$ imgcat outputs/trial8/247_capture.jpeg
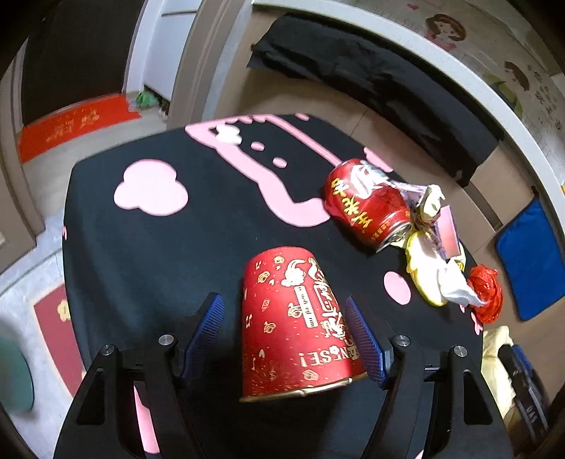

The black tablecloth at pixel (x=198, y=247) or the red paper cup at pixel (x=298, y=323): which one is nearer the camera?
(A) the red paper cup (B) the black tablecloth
A
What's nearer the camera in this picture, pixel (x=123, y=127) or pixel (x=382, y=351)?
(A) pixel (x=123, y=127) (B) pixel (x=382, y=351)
B
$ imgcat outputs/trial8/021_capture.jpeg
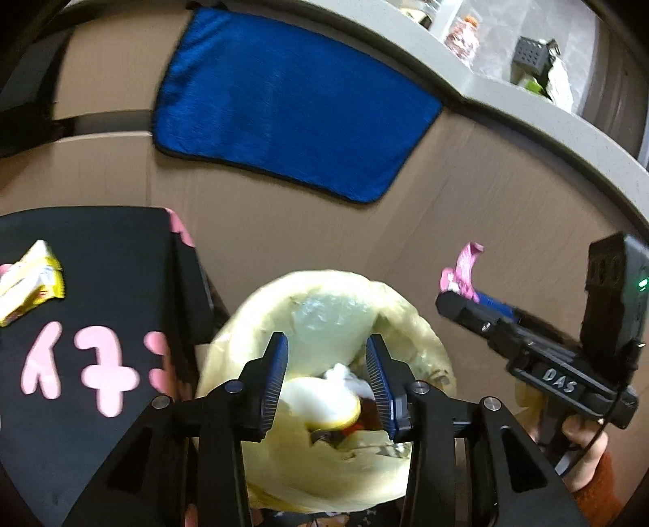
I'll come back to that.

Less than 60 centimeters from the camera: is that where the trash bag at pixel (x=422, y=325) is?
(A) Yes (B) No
A
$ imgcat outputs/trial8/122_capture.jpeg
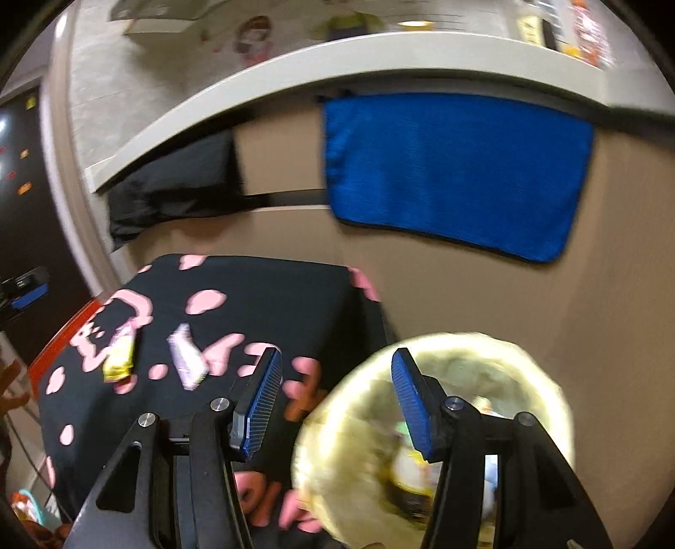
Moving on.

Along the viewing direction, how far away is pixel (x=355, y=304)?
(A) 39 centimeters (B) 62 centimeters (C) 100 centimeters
A
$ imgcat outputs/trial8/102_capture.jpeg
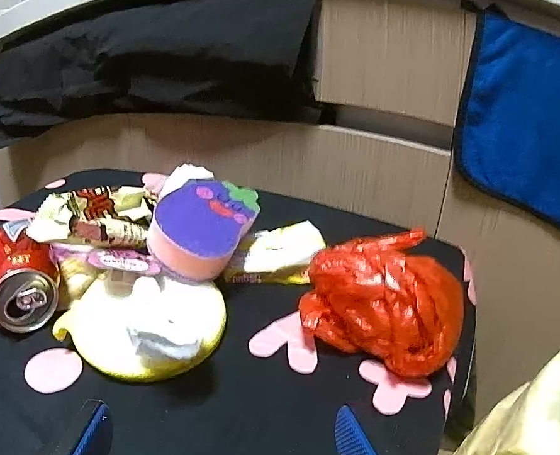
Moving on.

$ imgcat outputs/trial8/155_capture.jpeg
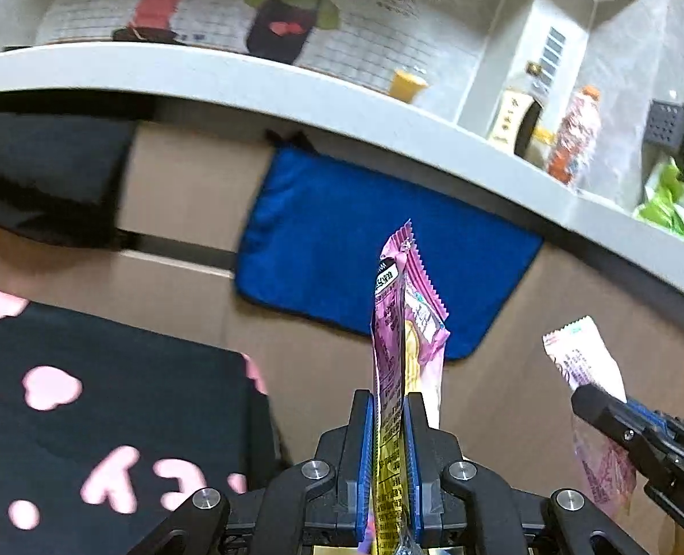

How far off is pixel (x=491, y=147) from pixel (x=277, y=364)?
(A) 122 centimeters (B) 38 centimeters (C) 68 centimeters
B
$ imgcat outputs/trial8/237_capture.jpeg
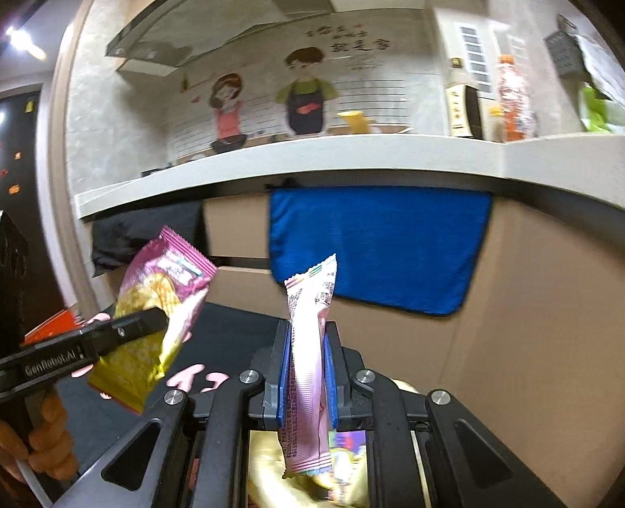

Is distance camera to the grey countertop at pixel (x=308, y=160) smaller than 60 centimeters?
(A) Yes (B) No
A
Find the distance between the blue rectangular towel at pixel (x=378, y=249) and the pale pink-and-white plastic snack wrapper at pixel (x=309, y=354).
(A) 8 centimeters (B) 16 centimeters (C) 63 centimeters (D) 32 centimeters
D
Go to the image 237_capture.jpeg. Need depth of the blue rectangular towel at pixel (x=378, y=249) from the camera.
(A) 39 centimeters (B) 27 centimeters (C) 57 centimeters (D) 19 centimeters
A
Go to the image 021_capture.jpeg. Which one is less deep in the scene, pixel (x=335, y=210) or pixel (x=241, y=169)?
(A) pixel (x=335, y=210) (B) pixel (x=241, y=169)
B
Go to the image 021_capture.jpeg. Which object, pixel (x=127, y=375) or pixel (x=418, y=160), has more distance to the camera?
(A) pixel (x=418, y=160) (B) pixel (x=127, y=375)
A
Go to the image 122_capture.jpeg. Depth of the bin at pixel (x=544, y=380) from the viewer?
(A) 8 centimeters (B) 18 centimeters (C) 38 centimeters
B
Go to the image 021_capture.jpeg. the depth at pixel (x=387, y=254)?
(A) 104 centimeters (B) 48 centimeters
B
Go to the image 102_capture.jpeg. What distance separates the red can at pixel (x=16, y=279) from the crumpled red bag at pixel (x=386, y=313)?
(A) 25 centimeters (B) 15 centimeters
A
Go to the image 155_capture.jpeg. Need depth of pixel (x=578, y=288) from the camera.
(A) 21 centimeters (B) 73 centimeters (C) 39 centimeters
C
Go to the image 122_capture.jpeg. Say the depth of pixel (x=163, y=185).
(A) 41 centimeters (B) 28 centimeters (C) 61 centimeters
A
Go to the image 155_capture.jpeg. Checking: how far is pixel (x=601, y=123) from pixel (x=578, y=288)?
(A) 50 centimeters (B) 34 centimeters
A
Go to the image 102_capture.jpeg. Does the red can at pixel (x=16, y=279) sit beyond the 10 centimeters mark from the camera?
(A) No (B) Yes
B
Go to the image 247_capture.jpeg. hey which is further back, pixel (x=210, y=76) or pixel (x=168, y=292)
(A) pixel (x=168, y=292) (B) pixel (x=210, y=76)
B
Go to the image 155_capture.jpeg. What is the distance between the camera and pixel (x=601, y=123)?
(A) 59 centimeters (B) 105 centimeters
A
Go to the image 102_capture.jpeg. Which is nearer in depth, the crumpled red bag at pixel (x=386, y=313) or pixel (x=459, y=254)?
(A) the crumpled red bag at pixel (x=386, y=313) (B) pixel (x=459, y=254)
A
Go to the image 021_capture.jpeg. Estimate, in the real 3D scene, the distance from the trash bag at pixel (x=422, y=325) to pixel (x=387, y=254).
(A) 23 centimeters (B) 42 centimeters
A
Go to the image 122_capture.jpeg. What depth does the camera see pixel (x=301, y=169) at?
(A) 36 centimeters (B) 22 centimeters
A
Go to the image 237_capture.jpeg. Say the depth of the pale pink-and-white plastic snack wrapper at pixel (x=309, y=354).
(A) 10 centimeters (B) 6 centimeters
A
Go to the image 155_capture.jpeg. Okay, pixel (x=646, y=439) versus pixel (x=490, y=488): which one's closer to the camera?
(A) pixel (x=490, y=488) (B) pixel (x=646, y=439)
A
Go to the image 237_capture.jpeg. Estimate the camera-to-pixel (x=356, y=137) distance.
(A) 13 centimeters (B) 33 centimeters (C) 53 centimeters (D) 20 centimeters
B
